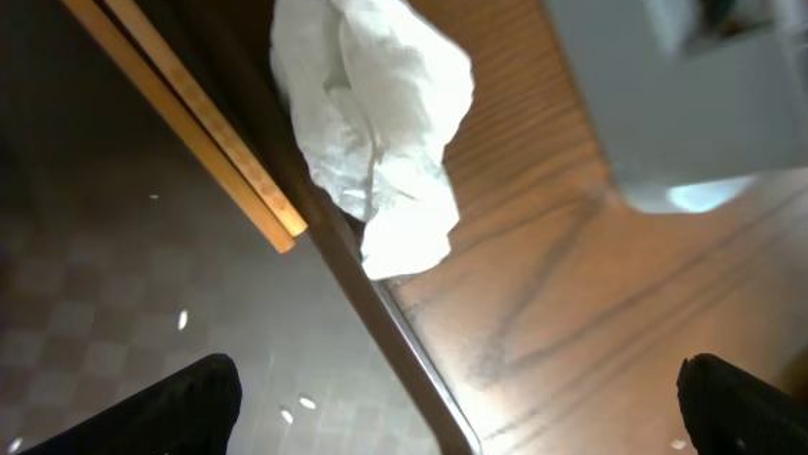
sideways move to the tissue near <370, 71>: 3.2 centimeters to the left
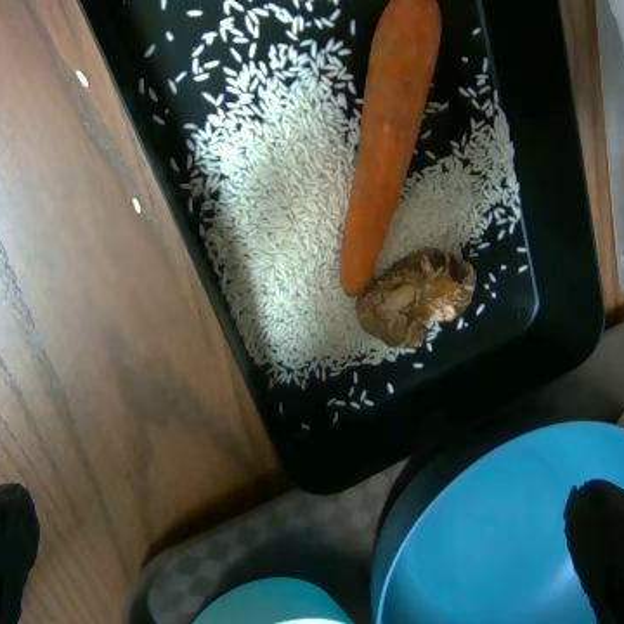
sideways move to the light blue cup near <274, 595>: 1.6 centimeters to the left
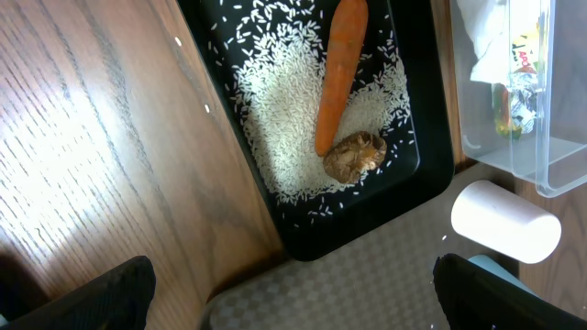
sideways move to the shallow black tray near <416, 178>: 13.4 centimeters to the right
